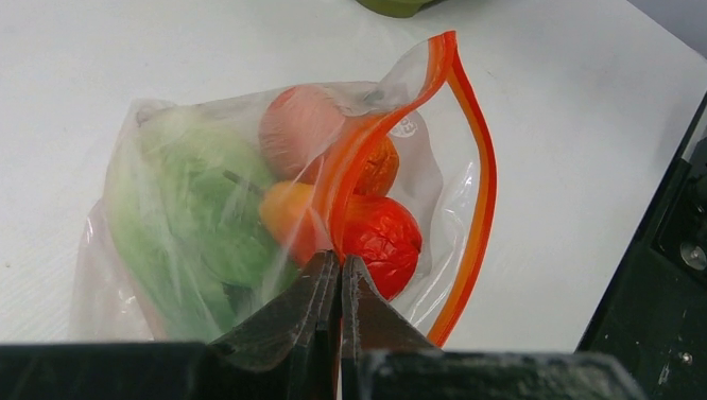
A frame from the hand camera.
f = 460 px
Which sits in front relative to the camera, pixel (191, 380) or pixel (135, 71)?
Pixel (191, 380) is nearer the lens.

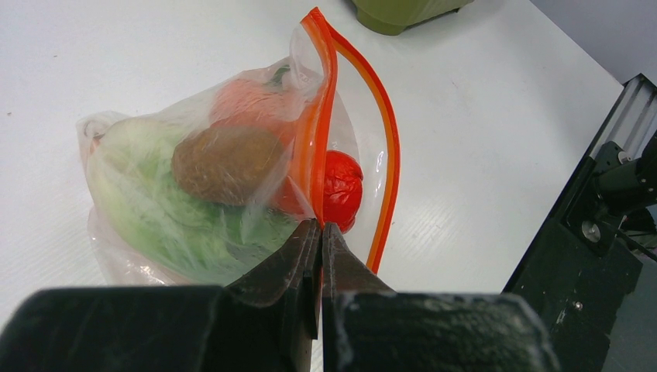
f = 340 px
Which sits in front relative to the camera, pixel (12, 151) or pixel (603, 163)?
Pixel (12, 151) is nearer the lens.

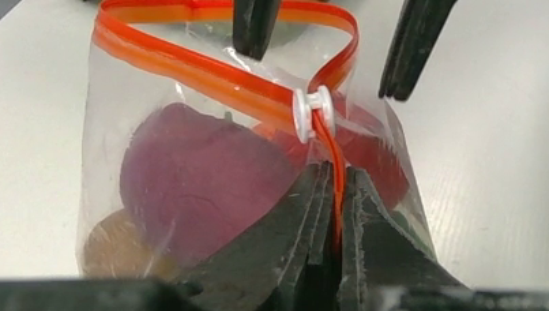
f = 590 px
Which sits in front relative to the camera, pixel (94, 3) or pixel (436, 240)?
Pixel (436, 240) is nearer the lens.

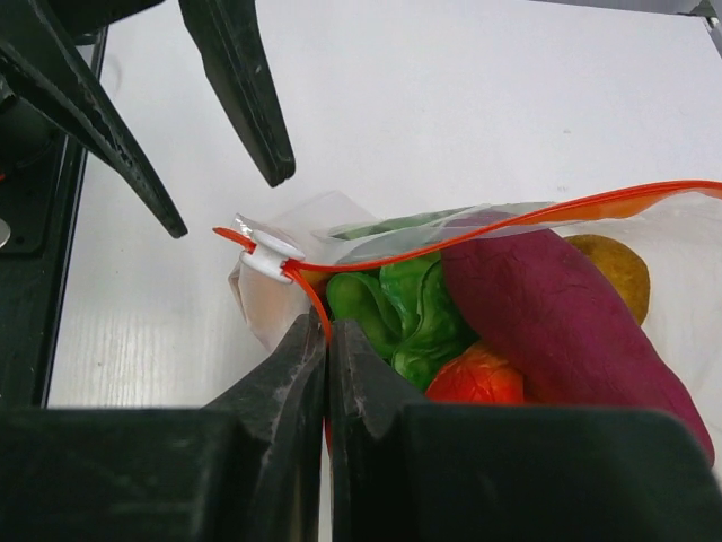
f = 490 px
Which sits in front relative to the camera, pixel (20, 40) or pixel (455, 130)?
Pixel (20, 40) is nearer the lens.

